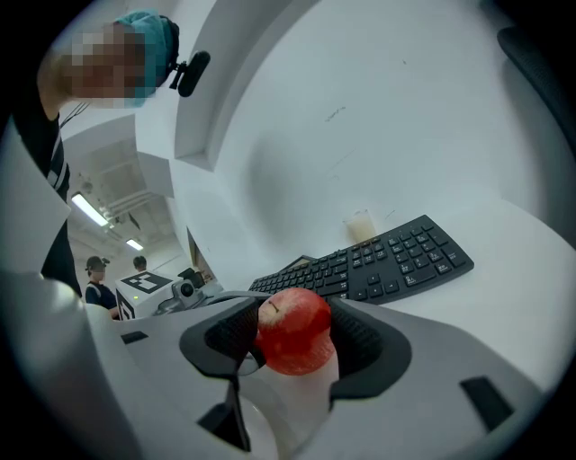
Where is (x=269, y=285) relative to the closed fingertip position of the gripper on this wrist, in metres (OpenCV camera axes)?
(-0.045, 0.081, 0.210)

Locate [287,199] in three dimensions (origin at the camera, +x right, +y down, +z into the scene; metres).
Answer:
(-0.010, -0.095, 0.403)

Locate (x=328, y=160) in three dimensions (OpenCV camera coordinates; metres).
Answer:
(0.085, -0.157, 0.278)

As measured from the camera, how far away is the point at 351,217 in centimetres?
29.9

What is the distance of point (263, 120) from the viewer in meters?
0.329

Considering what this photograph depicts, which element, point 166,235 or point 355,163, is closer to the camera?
point 355,163

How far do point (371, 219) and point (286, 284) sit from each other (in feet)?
0.752

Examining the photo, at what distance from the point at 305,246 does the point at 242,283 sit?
36.6 centimetres

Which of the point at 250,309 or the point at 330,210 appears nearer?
the point at 250,309

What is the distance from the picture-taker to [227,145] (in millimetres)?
474

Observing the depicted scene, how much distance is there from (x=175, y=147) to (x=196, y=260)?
3596mm

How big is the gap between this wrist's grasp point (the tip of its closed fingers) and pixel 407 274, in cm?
14.7

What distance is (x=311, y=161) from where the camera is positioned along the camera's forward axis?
0.304 metres

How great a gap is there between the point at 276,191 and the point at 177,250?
5329 millimetres

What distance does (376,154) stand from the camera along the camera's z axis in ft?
0.704

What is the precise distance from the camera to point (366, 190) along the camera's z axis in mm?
256

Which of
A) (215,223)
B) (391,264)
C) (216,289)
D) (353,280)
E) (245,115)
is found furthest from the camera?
(216,289)

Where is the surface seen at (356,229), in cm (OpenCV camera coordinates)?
(13.4, -0.2, 26.2)

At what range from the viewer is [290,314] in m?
0.104

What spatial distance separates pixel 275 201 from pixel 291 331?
1.279 ft

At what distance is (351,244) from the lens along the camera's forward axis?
12.92 inches

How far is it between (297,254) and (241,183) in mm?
357

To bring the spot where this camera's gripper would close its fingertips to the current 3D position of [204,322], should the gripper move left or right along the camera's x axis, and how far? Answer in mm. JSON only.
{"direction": "left", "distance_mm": 40}

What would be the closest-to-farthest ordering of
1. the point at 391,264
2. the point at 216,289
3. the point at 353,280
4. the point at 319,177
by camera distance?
the point at 391,264
the point at 353,280
the point at 319,177
the point at 216,289

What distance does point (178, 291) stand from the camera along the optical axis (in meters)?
0.128

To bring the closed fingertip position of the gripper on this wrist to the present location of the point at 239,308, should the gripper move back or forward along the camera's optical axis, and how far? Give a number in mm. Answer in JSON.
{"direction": "back", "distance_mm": 18}

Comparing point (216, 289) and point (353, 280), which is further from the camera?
point (216, 289)
